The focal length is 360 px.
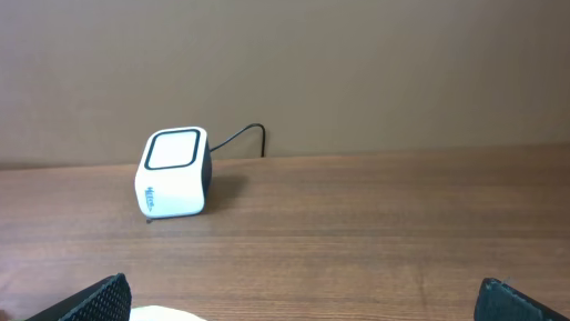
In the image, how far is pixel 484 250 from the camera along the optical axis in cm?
36.7

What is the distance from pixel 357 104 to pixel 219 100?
23.2 centimetres

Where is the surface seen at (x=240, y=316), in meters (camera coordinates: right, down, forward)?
(-0.041, 0.142, 0.329)

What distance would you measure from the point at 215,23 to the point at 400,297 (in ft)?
1.519

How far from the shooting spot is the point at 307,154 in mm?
636

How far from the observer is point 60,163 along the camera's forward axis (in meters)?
0.709

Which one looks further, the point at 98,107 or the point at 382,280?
the point at 98,107

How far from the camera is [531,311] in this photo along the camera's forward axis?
70mm

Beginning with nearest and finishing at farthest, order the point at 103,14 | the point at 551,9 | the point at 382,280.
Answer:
the point at 382,280, the point at 551,9, the point at 103,14

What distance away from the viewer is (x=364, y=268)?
36.5 centimetres

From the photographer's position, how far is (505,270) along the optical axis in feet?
1.108

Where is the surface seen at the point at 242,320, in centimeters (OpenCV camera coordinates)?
(-3.8, 14.3, 32.3)

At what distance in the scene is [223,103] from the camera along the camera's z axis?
615mm

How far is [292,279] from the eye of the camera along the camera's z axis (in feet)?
1.194

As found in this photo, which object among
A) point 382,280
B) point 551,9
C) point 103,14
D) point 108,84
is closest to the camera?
point 382,280

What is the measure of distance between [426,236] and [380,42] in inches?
11.83

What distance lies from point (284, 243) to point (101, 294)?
34.2 cm

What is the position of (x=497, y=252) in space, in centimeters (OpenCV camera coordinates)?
(22.1, 9.6, 36.1)

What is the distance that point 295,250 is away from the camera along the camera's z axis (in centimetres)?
40.4

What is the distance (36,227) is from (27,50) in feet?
1.008

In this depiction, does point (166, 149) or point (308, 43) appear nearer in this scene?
point (166, 149)

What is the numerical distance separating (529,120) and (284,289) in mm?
488

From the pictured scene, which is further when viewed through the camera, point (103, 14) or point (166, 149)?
point (103, 14)
